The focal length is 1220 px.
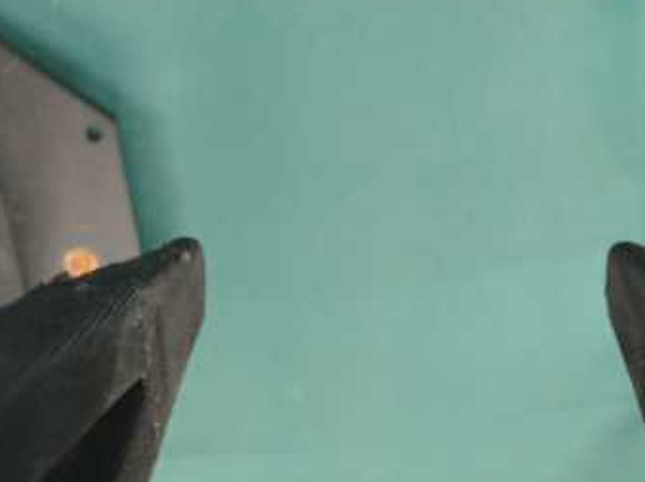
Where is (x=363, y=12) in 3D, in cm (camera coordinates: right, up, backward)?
(1.4, 7.8, -41.0)

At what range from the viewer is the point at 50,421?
11.5 cm

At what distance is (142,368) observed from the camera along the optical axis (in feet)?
0.471

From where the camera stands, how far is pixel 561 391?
0.475 m

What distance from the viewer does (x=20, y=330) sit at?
123 mm

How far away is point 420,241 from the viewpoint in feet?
1.463

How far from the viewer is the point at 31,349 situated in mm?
118

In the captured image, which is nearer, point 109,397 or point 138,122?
point 109,397

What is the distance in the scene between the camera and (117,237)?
0.420 m

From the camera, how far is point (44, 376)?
0.372ft

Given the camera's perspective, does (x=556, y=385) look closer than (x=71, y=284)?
No

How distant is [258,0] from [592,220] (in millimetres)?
146

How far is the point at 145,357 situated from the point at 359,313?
0.315 metres

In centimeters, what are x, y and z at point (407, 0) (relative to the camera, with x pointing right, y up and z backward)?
(2.9, 8.1, -40.9)

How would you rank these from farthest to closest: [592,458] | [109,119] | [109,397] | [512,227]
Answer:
[592,458] → [512,227] → [109,119] → [109,397]

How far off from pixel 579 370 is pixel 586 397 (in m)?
0.013

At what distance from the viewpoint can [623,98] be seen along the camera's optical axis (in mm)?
426

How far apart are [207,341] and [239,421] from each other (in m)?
0.037

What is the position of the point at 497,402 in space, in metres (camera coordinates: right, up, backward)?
(0.069, -0.064, -0.476)

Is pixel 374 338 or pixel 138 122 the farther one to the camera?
pixel 374 338

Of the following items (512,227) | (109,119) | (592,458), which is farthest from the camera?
(592,458)

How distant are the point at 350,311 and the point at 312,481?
78mm

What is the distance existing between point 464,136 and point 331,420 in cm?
12.6
